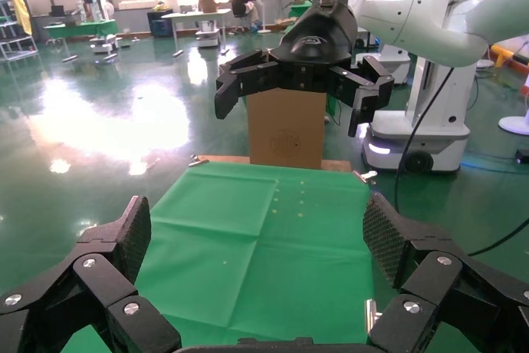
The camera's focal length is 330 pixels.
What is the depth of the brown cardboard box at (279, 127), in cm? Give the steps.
Physical size: about 33.5 cm
Edge pixels: (249, 125), (324, 130)
Apparent size = sqrt((324 - 249)^2 + (130 - 125)^2) = 75 px
Distance = focal length * physical size / apparent size = 330 * 33.5 / 75 = 147.4 cm
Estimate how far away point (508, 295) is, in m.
0.091
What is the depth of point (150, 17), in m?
5.463
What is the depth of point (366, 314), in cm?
62.2
